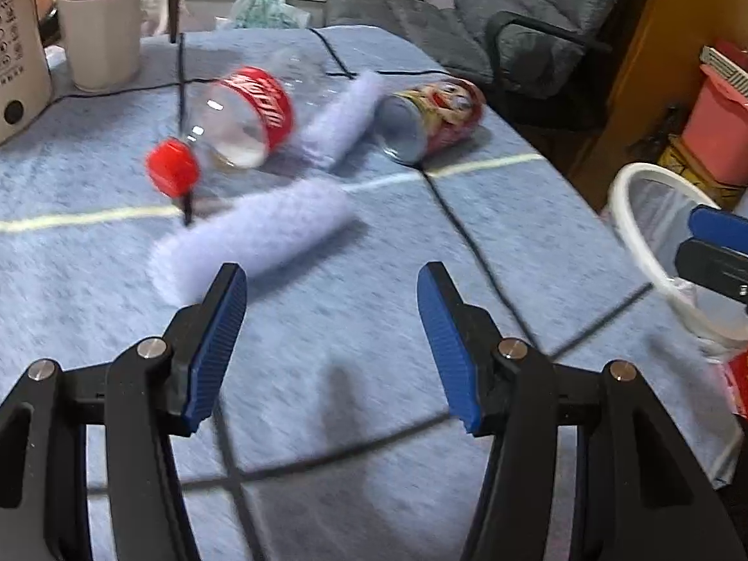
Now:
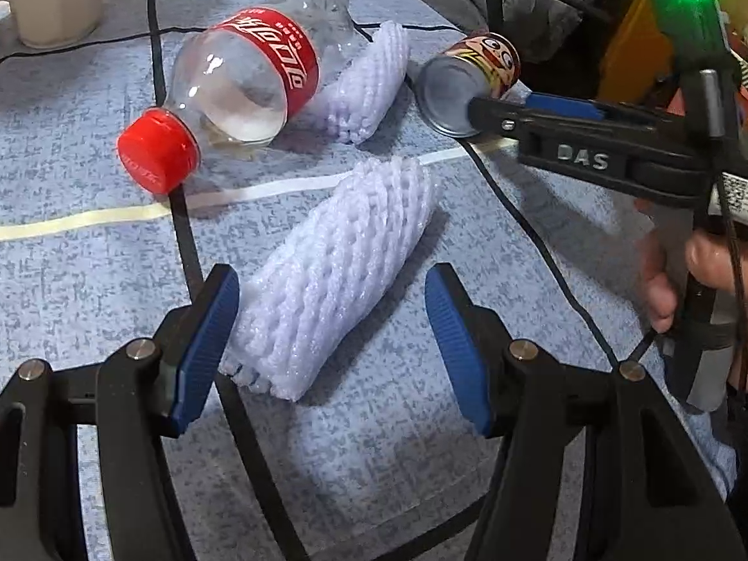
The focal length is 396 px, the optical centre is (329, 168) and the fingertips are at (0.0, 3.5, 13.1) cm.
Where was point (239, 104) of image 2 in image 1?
[238, 138]
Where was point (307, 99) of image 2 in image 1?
[286, 135]
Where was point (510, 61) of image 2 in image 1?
[466, 103]
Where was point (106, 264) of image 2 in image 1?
[134, 242]
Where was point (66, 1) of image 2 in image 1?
[111, 56]
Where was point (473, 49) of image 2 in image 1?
[421, 92]
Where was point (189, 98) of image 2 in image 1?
[197, 134]
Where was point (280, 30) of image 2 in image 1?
[262, 84]
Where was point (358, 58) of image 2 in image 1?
[332, 101]
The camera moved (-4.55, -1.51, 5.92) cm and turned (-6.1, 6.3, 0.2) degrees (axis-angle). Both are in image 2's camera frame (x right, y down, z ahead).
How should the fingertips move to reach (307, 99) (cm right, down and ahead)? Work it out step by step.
Match in image 1: (286, 135)
Lens distortion: small
Corrected for the turn = (286, 135) rotated by (6.1, -6.3, -0.2) degrees = (240, 91)
Disparity in x = 240 - 307 = -67 px
Pixels from centre = 240 - 329 = -89 px
Depth = (focal length · move right - pixels from centre · move ahead) / disparity = (396 · (-4.55) - (-89) · 5.92) / (-67) = (-1801.8 - (-526.88)) / (-67) = -1274.92 / (-67) = 19.0 cm
Right of the camera = (x - centre x) · depth / focal length = (307 - 329) · 19.0 / 396 = -1.1 cm
Down from the camera = (y - centre y) · depth / focal length = (99 - 168) · 19.0 / 396 = -3.3 cm
From the fingertips = (right, down, depth) - fingertips = (-1.1, -3.3, 19.0) - (0.0, 3.5, 13.1) = (-1.1, -6.8, 5.9) cm
Between the fingers? no
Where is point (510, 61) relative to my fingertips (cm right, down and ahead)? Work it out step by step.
Match in image 1: (466, 103)
Lens distortion: too large to triangulate
Depth ≈ 23.2 cm
Right of the camera ≈ 11.8 cm
Down from the camera ≈ -7.0 cm
From the fingertips = (right, down, depth) - fingertips = (11.8, -7.0, 23.2) - (0.0, 3.5, 13.1) = (11.8, -10.5, 10.1) cm
Between the fingers? no
